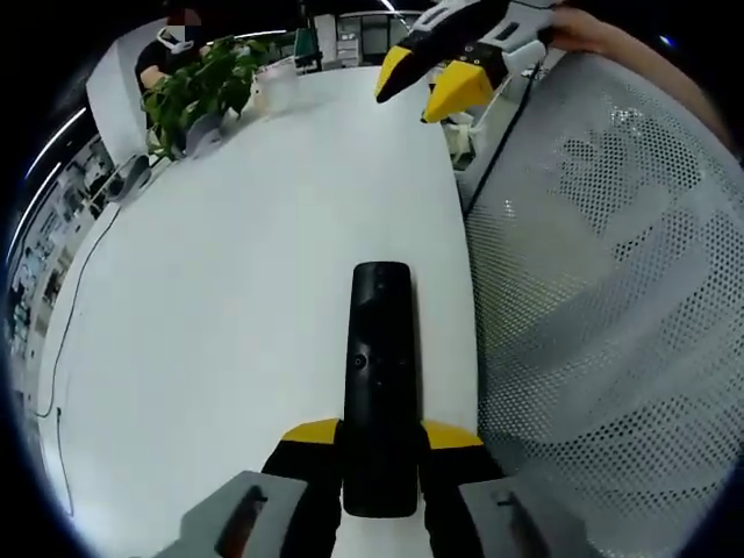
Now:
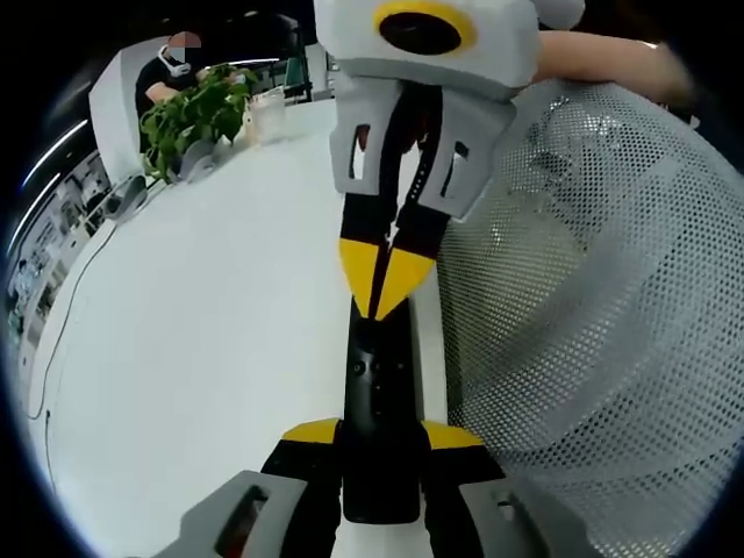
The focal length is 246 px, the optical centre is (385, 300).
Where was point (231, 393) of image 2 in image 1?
[247, 391]
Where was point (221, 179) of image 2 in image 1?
[228, 153]
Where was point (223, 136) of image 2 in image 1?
[230, 109]
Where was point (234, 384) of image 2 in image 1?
[249, 381]
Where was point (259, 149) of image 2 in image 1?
[269, 120]
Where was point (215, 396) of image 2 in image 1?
[230, 394]
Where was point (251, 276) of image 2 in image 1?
[263, 261]
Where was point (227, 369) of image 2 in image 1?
[241, 364]
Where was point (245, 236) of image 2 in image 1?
[256, 216]
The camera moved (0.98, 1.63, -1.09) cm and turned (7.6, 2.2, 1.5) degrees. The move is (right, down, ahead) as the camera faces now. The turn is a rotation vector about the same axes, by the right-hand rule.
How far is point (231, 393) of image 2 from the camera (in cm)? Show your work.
Same point in image 1: (247, 391)
Lens distortion: too large to triangulate
Estimated depth ≈ 13.2 cm
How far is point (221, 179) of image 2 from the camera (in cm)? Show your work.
Same point in image 1: (228, 153)
Lens distortion: too large to triangulate
Estimated depth ≈ 35.2 cm
